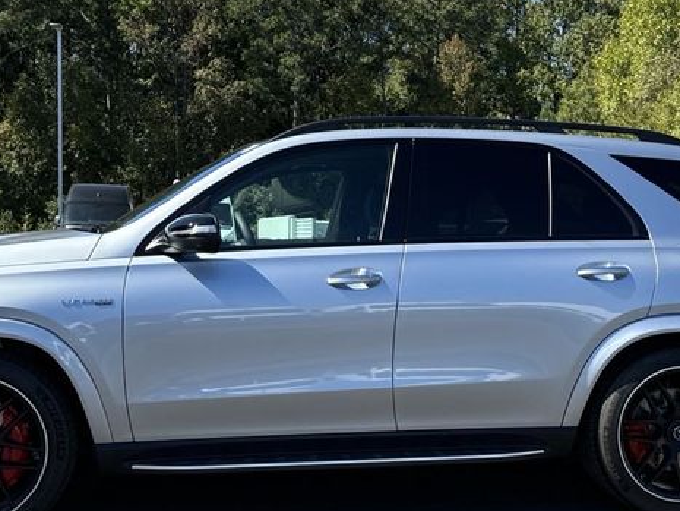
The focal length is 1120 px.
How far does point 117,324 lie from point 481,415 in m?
1.71

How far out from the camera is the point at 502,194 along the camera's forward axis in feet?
17.6

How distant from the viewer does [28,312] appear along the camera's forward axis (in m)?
4.88

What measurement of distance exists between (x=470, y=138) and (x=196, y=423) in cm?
188

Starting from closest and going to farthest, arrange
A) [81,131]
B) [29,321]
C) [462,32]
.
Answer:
[29,321] → [81,131] → [462,32]

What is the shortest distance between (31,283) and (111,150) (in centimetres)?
5922

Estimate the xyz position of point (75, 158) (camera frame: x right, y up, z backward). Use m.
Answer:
(-14.50, 5.28, -61.95)

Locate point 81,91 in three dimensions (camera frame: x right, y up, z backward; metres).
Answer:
(-14.14, 8.94, -61.90)

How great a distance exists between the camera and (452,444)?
5.14 m

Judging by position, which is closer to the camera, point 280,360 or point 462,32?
point 280,360

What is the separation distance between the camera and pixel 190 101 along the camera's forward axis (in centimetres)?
6356

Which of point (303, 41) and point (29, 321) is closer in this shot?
point (29, 321)

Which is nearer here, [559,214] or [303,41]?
[559,214]

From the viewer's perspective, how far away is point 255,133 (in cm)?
6504

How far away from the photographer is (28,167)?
195 ft

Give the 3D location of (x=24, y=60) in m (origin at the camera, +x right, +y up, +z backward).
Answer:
(-17.51, 10.77, -62.89)

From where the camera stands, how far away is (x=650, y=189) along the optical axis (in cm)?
548

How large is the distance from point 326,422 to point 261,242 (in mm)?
871

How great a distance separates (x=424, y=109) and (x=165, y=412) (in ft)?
207

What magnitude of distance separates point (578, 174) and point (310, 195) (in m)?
1.32

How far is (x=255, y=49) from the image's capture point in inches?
2586

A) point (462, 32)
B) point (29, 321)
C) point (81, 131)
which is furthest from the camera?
point (462, 32)

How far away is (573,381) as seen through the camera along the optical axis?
205 inches
